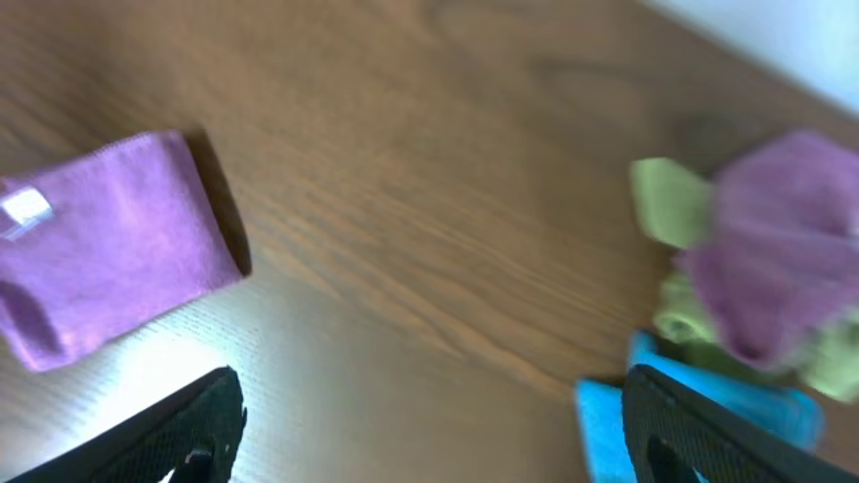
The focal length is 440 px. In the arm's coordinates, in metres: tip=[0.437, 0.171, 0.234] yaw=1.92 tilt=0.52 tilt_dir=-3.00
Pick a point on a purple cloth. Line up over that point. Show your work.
Purple cloth: pixel (124, 256)
Where the gripper would land: (390, 308)
Gap right in the picture ≈ -0.182 m
Gap up in the picture ≈ 0.039 m
Picture right, in the arm's axes = (cos(yaw), sin(yaw)) = (cos(1.92), sin(1.92)) = (-0.342, 0.940)
Picture up, in the arm's axes = (-sin(yaw), cos(yaw)) = (-0.940, -0.342)
Move = gap right × picture right + gap up × picture up = -0.182 × (-0.342, 0.940) + 0.039 × (-0.940, -0.342) = (0.026, -0.184) m
Goal = tip + move = (0.437, 0.171) + (0.026, -0.184) = (0.463, -0.013) m
Distance to move = √(0.026² + (-0.184)²) = 0.186 m
Lined up before moving (within 0.02 m)? 0.186 ≥ 0.02, so no
